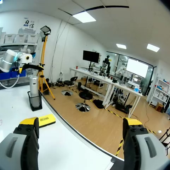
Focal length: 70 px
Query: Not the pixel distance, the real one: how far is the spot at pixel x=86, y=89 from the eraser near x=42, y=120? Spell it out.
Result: two hundred thirty-eight centimetres
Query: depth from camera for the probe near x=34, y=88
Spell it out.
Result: thirty-four centimetres
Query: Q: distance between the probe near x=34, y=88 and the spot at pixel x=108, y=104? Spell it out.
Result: two hundred eleven centimetres
